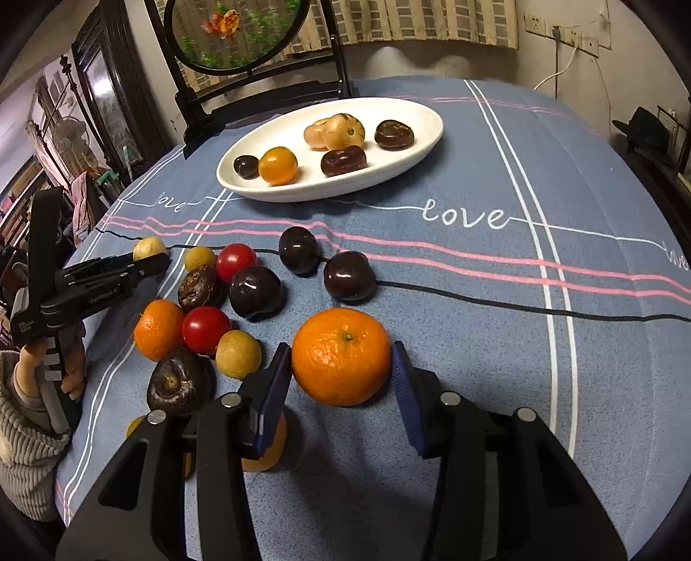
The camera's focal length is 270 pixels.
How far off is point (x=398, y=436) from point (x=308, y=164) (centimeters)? 26.2 cm
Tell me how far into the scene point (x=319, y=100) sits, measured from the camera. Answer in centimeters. 39.0 cm
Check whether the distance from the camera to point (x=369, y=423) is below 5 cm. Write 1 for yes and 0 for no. 0
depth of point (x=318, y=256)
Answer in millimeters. 171 mm
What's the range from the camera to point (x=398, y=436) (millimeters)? 103 mm
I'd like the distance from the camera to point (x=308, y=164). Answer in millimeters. 265 mm
